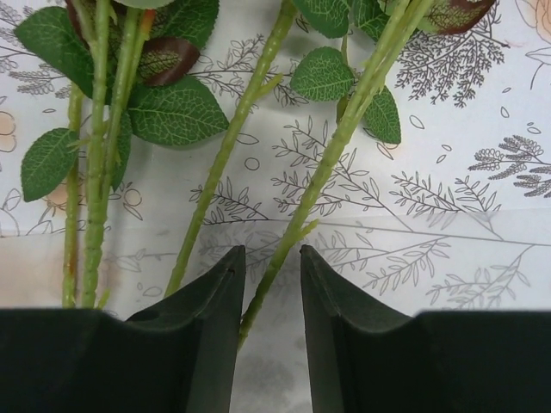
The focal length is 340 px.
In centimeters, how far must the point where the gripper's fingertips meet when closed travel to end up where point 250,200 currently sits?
2.6

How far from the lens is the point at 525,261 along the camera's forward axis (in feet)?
0.52

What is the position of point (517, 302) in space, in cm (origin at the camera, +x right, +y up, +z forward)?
(11.5, -4.4, 15.9)

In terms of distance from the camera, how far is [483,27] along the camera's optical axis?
5.72 inches

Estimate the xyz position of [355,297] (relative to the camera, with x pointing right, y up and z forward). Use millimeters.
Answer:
(21, -23, 89)

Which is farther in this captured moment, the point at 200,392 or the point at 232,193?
the point at 232,193

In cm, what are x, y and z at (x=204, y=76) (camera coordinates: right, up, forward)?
(-3.1, 5.8, 14.5)

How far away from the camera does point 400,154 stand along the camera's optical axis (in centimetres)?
15.1

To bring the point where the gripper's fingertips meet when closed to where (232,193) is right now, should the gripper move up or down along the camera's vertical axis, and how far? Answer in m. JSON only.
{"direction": "up", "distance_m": 0.027}

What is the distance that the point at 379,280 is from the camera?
15.7cm

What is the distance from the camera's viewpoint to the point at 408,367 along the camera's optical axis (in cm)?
3.7

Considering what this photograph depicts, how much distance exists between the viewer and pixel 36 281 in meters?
0.15

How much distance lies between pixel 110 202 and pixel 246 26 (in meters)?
0.10

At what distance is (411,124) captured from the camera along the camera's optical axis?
0.490 ft

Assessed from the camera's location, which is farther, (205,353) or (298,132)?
(298,132)

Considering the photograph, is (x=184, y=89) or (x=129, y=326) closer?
(x=129, y=326)

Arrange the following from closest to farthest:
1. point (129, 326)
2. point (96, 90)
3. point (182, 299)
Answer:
point (129, 326) < point (182, 299) < point (96, 90)

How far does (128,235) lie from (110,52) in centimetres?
7.6

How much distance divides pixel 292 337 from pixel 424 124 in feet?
0.38

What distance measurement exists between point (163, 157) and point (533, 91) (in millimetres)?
167

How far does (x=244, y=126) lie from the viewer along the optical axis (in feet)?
0.48

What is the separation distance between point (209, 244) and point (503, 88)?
0.15m

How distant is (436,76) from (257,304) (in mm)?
129

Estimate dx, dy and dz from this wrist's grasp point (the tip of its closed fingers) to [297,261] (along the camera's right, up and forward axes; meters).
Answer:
(0.011, -0.004, 0.006)

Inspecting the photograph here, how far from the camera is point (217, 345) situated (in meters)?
0.08

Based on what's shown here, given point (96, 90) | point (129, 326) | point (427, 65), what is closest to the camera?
point (129, 326)

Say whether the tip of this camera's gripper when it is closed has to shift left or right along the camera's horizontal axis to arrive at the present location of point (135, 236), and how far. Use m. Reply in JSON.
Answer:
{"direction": "left", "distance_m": 0.062}
